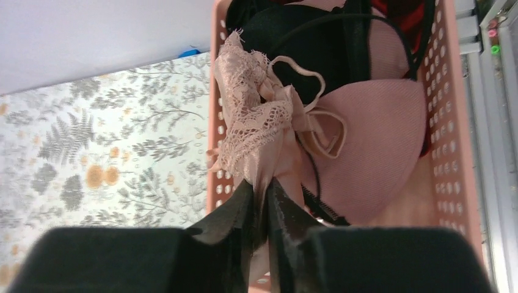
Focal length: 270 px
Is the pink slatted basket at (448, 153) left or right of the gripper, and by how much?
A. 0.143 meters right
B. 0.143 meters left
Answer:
A
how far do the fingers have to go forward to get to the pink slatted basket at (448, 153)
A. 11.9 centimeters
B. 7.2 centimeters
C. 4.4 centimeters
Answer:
C
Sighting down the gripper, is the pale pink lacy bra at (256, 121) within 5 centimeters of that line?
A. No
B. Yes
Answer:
B
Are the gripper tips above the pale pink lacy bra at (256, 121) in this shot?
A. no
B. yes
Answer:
A
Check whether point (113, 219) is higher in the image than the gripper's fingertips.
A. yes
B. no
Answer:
B
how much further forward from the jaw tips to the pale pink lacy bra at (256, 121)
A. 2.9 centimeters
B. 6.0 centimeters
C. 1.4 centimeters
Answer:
C
